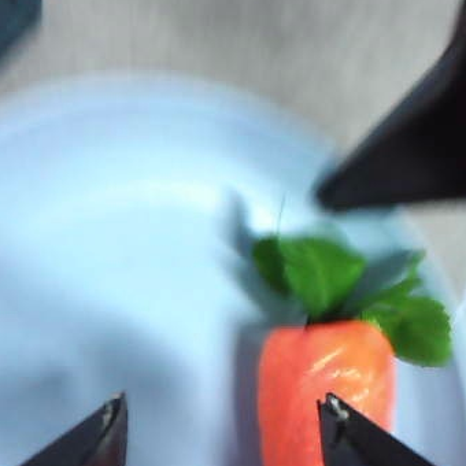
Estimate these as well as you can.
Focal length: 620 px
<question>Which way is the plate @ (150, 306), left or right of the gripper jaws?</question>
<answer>That's left.</answer>
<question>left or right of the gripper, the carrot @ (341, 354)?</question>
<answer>Looks like right.</answer>
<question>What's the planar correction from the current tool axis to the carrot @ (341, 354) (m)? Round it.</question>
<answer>Move the gripper 0.04 m right and 0.02 m down.</answer>
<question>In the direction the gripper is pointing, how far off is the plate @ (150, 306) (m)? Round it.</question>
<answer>0.10 m ahead.</answer>
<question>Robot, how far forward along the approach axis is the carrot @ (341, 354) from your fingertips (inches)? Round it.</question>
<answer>3 in or so.</answer>
